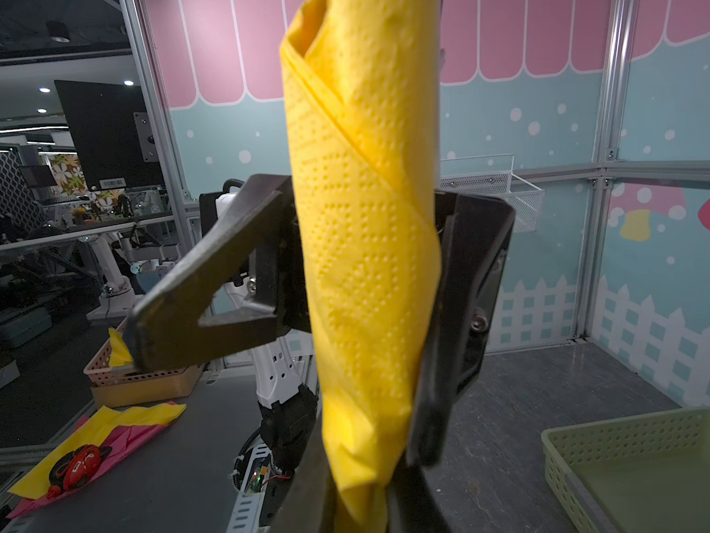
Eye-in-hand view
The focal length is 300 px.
What distance is the rolled paper napkin located at (356, 162) from the camera at (cm)? A rough figure will do. Reply in plain English.
Answer:
That's 5 cm.
What distance is the surface at (566, 329) from the camera at (cm)? A rough figure will do. Reply in plain English.
Answer:
That's 86 cm.
What distance is the surface at (466, 263) from the camera at (cm)? A rough figure will do. Reply in plain English.
Answer:
That's 8 cm.
